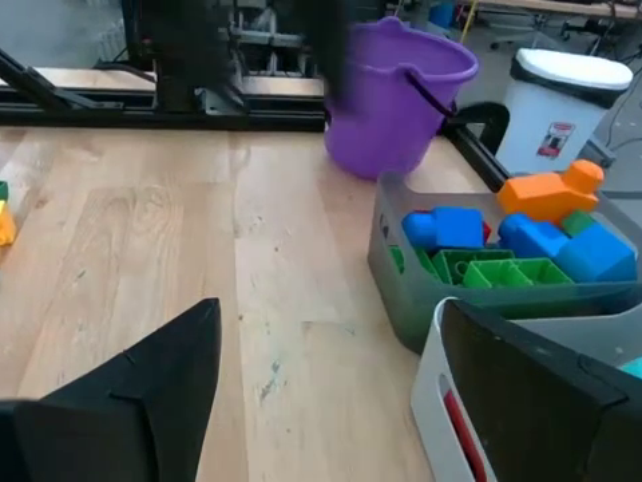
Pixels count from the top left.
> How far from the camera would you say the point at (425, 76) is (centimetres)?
Close to 38.3 cm.
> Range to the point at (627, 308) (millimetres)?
About 305 mm from the camera.
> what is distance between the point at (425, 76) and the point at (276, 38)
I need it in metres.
1.877 m
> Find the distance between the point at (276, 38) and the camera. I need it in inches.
Maybe 80.5 in.
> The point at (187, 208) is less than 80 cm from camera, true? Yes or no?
Yes
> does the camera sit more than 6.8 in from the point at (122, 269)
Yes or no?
Yes
